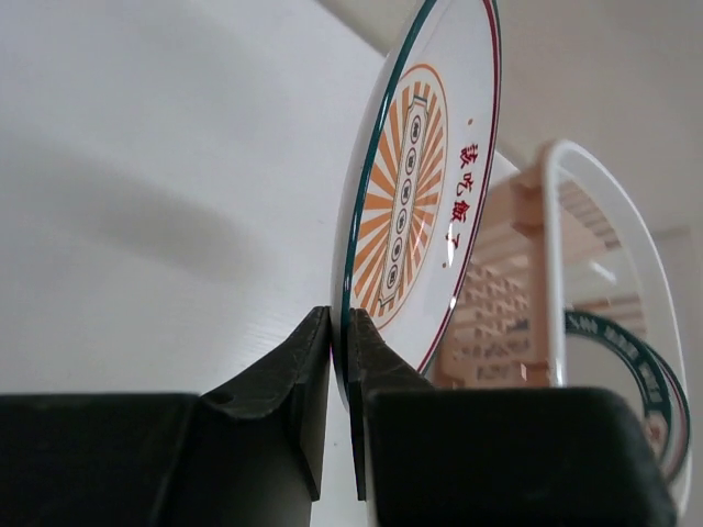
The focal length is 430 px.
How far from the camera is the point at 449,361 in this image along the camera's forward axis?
47.1 cm

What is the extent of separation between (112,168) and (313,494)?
31.7 centimetres

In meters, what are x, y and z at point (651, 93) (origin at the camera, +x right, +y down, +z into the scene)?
(0.400, -0.237, 0.572)

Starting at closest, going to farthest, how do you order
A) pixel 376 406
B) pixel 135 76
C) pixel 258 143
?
pixel 376 406 → pixel 135 76 → pixel 258 143

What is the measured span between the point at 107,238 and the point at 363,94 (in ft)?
1.128

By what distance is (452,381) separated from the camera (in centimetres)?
46.0

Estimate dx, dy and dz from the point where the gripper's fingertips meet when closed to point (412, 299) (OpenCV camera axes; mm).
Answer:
(34, -2, 58)

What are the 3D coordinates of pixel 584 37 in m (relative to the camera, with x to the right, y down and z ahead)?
(0.278, -0.280, 0.514)

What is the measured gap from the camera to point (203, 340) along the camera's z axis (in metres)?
0.338

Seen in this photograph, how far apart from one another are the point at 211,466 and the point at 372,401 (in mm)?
17

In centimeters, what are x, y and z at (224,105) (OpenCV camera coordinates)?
(-12.0, -15.2, 39.6)

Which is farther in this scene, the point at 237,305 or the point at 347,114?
the point at 347,114

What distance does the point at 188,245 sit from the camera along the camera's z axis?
0.346m

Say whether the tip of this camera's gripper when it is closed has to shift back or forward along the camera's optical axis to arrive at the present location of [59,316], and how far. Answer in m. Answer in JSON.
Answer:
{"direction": "forward", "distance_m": 0.131}

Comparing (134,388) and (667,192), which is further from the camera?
(667,192)

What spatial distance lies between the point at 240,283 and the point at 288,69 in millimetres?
242

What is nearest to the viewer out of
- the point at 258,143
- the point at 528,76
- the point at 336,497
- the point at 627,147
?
the point at 336,497

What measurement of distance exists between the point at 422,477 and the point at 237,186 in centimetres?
38.3

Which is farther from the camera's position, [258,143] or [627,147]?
[627,147]

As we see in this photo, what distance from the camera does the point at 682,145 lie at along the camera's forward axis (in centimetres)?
64.9

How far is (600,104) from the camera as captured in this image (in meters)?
0.602

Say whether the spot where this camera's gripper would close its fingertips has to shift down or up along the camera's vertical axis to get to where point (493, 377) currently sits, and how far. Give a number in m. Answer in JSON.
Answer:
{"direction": "down", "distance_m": 0.086}

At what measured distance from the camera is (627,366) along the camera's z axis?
0.413 m

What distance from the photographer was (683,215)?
814 mm

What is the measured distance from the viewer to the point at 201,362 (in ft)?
1.092

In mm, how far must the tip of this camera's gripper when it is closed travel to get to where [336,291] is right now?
17

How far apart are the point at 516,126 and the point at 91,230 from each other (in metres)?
0.603
